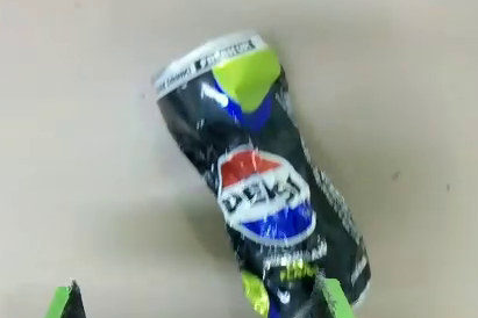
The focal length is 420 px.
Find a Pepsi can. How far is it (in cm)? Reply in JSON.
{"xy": [223, 99], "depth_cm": 16.0}
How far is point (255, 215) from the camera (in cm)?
17.9
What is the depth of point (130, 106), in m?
0.221
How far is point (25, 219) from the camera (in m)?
0.245
